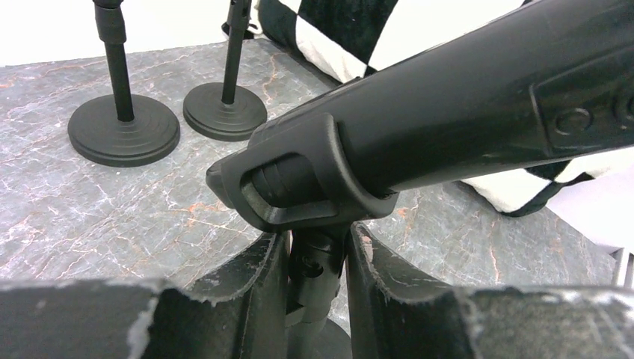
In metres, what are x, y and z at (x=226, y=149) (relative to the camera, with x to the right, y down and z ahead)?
(-0.120, -0.038, 0.408)

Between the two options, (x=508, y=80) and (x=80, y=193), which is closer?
(x=508, y=80)

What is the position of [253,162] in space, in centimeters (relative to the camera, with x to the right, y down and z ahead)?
(-2.0, -0.5, 9.5)

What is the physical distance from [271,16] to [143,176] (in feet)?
1.231

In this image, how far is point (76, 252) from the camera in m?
0.275

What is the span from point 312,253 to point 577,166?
1.396 ft

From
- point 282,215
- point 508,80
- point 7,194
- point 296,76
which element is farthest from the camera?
point 296,76

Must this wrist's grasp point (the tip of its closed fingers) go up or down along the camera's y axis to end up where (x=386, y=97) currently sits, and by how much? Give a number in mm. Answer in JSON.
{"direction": "up", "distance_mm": 38}

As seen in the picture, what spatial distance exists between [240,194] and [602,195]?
0.627 meters

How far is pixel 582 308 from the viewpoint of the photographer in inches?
1.28

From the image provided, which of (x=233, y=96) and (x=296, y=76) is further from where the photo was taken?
(x=296, y=76)

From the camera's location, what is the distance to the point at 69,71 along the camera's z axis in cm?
41.6

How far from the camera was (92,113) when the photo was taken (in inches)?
14.07

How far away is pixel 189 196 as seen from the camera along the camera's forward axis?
34.6cm

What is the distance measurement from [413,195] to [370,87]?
397 mm

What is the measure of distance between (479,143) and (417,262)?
1.109 feet

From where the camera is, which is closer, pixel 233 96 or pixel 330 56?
pixel 233 96

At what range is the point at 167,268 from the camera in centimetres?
28.9

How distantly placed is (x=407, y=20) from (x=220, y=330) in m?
0.456

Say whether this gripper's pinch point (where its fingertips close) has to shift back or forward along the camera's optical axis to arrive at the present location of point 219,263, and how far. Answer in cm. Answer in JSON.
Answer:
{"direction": "forward", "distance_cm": 15.7}

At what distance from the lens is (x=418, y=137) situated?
0.240ft

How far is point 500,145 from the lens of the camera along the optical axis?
6.7 cm

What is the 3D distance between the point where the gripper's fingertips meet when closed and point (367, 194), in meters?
0.066

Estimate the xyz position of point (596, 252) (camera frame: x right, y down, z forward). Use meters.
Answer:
(0.429, 0.113, 0.500)

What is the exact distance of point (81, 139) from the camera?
1.096ft

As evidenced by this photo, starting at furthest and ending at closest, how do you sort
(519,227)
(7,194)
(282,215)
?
(519,227) > (7,194) > (282,215)

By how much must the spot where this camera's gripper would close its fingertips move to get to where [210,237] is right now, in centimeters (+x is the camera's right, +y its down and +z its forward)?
(-11.0, 3.8, 17.3)
